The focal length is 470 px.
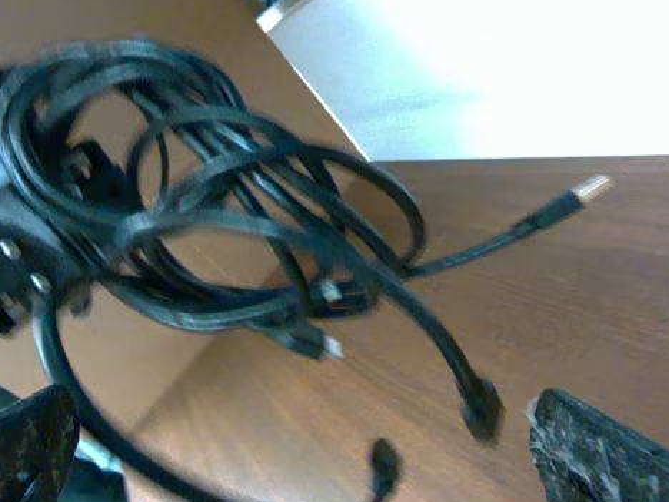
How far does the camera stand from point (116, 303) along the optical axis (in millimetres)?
860

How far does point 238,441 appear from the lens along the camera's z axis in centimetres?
68.2

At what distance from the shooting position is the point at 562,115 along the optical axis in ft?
2.047

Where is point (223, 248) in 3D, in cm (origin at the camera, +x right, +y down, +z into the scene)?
(-23.1, -0.6, 95.4)

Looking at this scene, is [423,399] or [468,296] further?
[468,296]

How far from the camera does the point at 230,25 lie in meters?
0.907

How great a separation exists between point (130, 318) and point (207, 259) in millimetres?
187

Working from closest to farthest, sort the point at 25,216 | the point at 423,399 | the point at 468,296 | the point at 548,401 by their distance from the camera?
the point at 548,401 < the point at 25,216 < the point at 423,399 < the point at 468,296

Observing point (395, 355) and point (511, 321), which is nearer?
point (511, 321)

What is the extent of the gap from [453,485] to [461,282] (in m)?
0.265

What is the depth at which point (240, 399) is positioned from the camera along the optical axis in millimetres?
750

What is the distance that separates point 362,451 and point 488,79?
1.709 ft

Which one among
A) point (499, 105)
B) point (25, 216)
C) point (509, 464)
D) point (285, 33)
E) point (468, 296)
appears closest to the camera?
point (25, 216)

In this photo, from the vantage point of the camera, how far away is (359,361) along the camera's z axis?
0.642m

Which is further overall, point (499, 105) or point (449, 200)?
point (449, 200)

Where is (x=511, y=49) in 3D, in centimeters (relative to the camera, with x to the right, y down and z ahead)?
(22.2, -25.5, 59.7)

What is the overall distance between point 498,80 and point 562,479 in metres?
0.653

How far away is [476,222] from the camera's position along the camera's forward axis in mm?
696

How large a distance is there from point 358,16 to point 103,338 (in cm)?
72.9

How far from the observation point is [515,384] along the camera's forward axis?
478mm

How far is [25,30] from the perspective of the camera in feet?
2.408

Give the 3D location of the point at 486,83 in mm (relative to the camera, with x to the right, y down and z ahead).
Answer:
(215, -237, 670)

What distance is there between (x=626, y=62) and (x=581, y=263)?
22.1 centimetres
